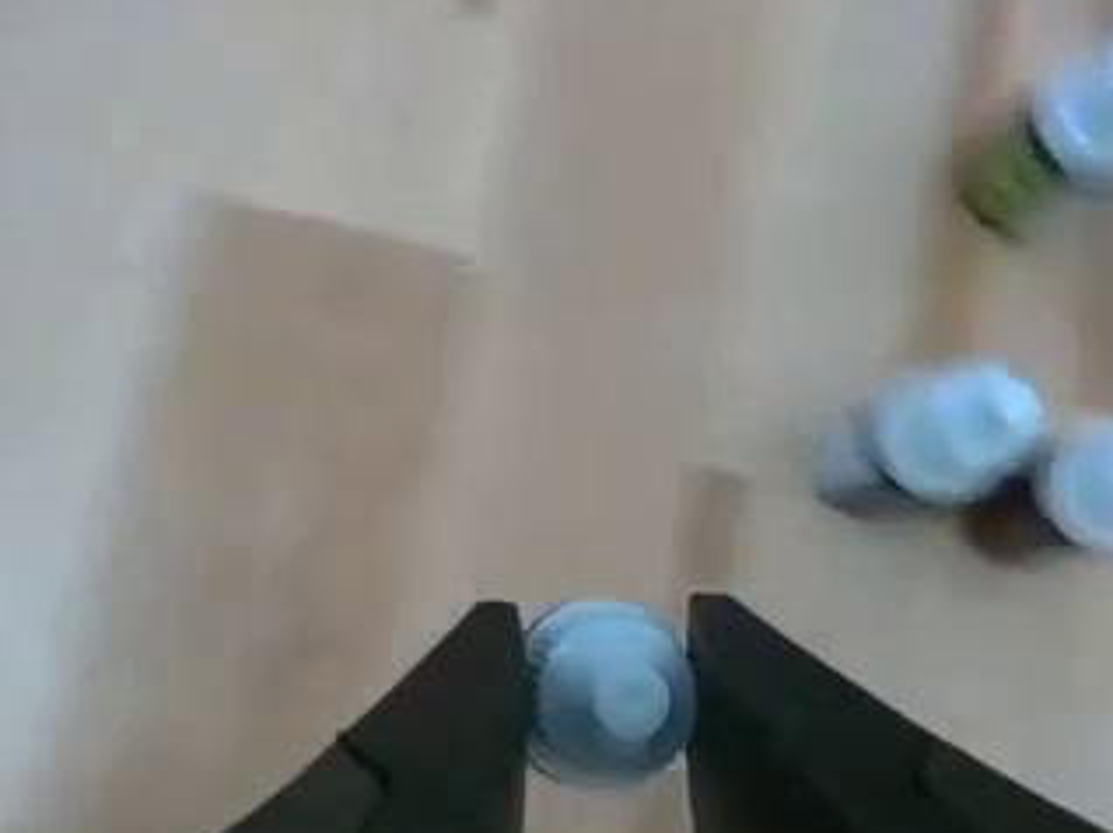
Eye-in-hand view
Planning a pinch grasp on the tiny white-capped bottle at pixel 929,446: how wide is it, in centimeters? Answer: Probably around 1.8 centimeters.
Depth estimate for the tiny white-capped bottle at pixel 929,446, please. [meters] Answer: Estimated at 0.156 meters.
